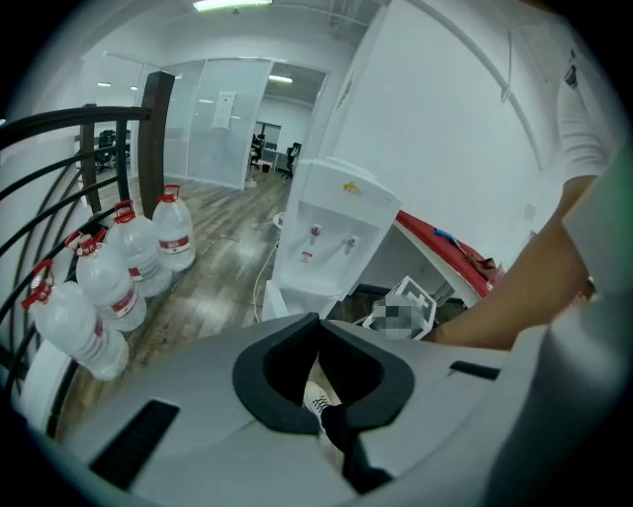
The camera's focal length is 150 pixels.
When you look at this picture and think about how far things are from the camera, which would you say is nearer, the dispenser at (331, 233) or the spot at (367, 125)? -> the dispenser at (331, 233)
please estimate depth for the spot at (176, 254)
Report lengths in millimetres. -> 745 mm
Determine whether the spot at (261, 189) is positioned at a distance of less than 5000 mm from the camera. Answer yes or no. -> yes
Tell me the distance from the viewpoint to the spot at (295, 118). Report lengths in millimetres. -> 3779 mm
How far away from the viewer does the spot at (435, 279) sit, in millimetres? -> 1121 mm
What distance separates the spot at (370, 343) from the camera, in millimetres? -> 67 mm
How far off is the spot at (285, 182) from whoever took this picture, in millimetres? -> 3837 mm
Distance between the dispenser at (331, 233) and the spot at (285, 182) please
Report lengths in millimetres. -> 3986 mm
